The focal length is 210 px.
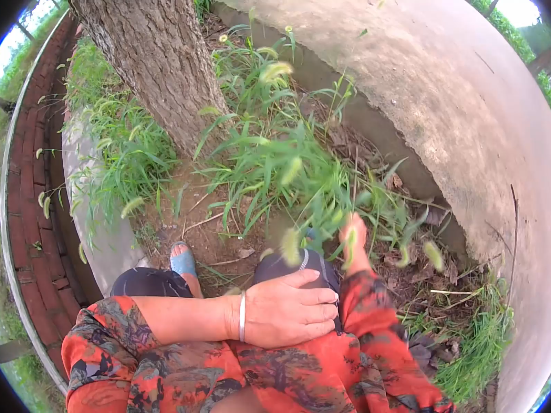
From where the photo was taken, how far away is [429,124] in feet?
1.643

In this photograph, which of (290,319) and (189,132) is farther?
(189,132)

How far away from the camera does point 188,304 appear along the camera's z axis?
217 millimetres

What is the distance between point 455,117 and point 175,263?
1.122m

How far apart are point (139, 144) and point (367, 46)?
864 millimetres

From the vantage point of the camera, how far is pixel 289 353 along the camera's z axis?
0.178 metres

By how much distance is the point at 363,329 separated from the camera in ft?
0.845

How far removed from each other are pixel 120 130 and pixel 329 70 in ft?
2.344

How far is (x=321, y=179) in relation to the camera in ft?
1.691

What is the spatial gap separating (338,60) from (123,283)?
792mm

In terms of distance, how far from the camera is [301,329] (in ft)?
0.652

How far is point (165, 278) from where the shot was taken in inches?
13.41

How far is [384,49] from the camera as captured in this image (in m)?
0.564

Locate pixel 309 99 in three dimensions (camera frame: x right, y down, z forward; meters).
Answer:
(0.116, -0.379, 0.674)

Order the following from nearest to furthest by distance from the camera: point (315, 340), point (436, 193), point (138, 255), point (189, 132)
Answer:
point (315, 340)
point (189, 132)
point (436, 193)
point (138, 255)

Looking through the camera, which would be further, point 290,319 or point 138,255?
point 138,255

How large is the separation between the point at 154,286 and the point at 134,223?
1.765 ft

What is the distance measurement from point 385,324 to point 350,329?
5.6 centimetres

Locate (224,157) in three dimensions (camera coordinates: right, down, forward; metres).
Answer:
(-0.151, -0.144, 0.608)

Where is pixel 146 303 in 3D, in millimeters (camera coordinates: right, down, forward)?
(-159, 118, 205)

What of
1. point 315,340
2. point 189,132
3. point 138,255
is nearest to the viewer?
point 315,340

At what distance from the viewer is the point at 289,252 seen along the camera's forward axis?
24.1 cm

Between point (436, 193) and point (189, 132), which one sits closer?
point (189, 132)
